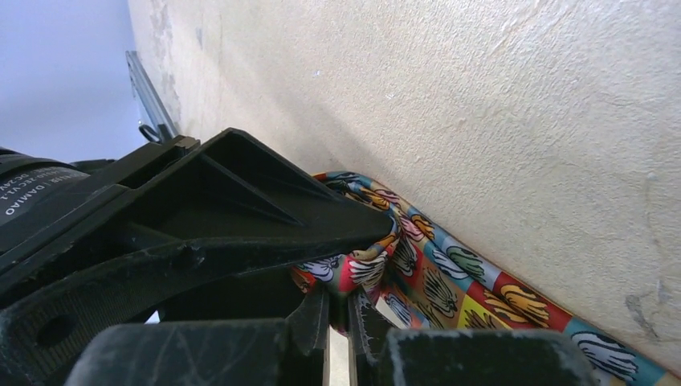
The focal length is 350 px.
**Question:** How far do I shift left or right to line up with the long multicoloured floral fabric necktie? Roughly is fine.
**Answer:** 0.04 m to the right

